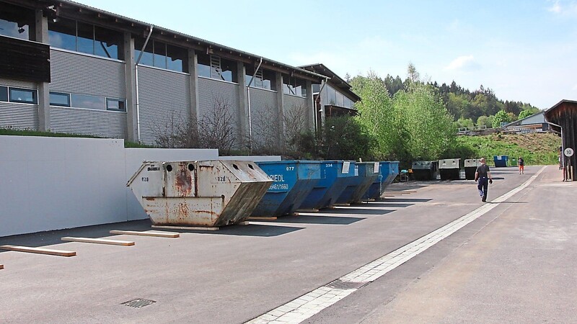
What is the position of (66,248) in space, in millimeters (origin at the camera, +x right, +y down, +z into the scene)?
(-4818, 1888, 10648)

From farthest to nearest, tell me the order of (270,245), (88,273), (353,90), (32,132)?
(353,90)
(32,132)
(270,245)
(88,273)

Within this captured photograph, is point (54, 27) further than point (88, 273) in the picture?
Yes

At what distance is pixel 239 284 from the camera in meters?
6.73

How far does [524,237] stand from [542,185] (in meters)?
21.7

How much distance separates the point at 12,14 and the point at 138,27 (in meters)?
6.00

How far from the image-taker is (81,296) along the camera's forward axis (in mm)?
6355

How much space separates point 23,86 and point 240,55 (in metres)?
14.8

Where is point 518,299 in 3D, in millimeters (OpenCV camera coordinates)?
(2662, 1601, 5680)

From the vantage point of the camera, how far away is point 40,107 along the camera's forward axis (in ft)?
68.9

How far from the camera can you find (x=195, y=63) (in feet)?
97.0

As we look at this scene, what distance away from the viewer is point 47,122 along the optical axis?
21.1 meters

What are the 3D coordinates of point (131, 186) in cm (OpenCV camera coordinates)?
(-460, 73, 1438)

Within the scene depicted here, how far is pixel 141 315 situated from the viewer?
17.7ft

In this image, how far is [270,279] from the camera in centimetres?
705

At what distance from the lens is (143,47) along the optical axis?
2502 cm

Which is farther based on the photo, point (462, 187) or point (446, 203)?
point (462, 187)

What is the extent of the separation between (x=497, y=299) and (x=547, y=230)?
21.5 ft

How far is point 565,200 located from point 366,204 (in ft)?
25.4

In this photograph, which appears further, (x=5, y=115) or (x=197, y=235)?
(x=5, y=115)

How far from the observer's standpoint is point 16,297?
6434 mm

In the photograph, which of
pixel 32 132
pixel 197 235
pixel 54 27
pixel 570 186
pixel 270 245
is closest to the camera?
pixel 270 245

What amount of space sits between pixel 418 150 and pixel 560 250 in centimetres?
4291
